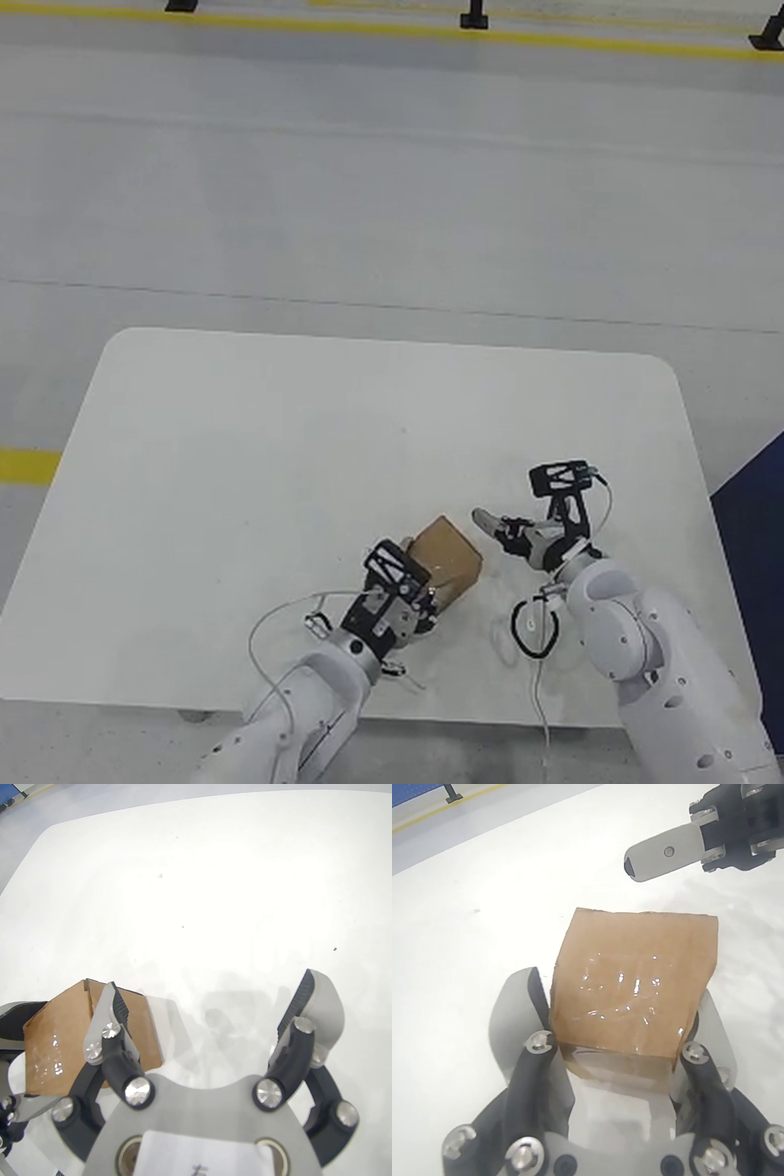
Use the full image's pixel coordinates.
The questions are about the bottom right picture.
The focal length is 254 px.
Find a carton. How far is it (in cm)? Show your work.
Pixel: (637, 968)
Edge pixels: (552, 980), (697, 1007)
Span in pixels = √((697 − 552)² + (1007 − 980)²) = 147 px
Physical span ≈ 6.8 cm
Depth = focal length × physical span / span in pixels = 254 × 6.8 / 147 = 11.7 cm
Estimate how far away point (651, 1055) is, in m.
0.099
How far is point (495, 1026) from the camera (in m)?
0.098
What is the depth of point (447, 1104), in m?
0.176
